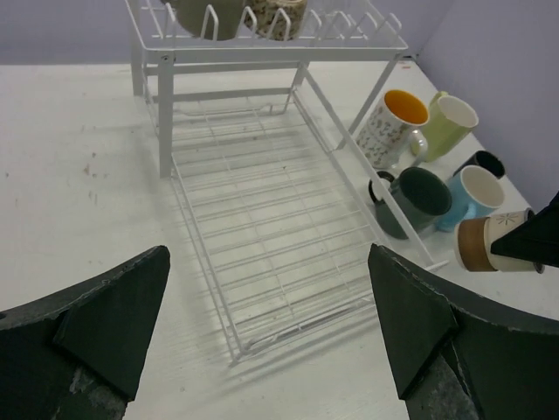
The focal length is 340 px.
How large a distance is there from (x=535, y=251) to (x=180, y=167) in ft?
1.551

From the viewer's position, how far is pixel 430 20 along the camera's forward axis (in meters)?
0.855

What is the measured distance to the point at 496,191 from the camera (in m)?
0.549

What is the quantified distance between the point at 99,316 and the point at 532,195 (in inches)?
35.29

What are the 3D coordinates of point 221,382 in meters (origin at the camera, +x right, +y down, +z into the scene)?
(-0.073, 0.194, 0.386)

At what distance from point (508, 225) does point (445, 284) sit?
353mm

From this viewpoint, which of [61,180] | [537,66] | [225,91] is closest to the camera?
[61,180]

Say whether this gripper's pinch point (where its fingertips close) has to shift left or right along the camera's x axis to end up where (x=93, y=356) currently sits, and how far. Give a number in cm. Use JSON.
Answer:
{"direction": "left", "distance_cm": 4.3}

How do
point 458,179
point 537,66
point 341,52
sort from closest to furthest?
point 341,52, point 458,179, point 537,66

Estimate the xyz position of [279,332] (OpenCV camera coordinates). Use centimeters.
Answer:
(-0.6, 14.9, 42.5)

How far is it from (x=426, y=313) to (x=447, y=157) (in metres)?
0.721

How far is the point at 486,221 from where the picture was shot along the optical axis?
409 mm

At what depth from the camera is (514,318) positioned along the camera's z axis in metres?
0.073

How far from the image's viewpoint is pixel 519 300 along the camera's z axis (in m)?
0.569

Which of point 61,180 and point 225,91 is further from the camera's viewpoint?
point 225,91

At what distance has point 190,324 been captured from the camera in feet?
1.348

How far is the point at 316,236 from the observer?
1.728 ft

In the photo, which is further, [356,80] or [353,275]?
[356,80]

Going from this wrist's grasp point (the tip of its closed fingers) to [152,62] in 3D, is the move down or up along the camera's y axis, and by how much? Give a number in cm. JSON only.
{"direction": "up", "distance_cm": 15.2}

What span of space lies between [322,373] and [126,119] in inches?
18.90

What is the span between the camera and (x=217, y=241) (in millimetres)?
478

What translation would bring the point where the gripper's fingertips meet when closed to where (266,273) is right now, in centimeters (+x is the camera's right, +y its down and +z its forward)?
(-1.7, 6.0, 32.5)

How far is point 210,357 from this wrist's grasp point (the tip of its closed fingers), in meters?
0.299

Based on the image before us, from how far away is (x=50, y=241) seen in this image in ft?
1.365

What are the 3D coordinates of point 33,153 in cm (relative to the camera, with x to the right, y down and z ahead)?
(-35.2, -8.2, 47.1)

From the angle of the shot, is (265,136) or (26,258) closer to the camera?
(26,258)

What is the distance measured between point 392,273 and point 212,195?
42.5 centimetres
